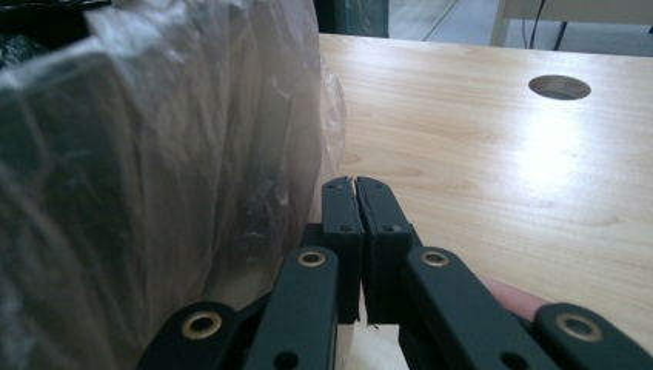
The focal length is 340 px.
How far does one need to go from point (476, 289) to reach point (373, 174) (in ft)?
0.632

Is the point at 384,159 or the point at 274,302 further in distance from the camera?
the point at 384,159

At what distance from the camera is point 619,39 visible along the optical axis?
175.3cm

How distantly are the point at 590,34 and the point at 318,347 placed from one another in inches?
96.56

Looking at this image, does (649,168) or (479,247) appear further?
(649,168)

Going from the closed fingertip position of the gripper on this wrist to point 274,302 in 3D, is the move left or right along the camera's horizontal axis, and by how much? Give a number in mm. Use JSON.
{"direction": "left", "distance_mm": 17}

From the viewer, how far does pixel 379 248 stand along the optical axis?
3.04 inches

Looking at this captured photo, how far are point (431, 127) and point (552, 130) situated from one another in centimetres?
9.3

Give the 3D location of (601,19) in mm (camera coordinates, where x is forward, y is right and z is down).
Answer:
(1177, 974, -584)

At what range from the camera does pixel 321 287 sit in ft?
0.202

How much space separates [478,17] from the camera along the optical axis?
221.1cm

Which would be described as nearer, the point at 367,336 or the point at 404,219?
the point at 404,219

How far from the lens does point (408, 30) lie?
2158mm

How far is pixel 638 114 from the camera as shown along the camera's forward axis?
0.884ft

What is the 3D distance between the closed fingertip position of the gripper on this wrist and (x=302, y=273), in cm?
5.0

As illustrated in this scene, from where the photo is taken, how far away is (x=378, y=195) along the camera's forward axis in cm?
9.6

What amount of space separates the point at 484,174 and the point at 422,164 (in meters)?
0.043

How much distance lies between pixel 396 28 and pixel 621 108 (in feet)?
7.084

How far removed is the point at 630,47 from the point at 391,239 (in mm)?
2318

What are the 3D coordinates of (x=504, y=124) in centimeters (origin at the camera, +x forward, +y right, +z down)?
(27.9, 15.0, -5.1)

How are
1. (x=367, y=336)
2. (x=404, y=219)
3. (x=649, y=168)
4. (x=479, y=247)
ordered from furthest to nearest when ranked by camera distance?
(x=649, y=168)
(x=479, y=247)
(x=367, y=336)
(x=404, y=219)

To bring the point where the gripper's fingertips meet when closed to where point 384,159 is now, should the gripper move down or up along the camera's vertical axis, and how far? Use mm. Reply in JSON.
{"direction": "up", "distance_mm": 26}

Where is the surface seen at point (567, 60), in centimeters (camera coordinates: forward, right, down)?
(34.9, 25.4, -13.0)

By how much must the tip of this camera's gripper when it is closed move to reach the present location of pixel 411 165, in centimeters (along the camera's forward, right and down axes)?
(14.1, 5.6, -2.1)

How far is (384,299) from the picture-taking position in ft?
0.262

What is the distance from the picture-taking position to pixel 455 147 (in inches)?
10.37

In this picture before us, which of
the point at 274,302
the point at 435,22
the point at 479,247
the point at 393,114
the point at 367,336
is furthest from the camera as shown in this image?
the point at 435,22
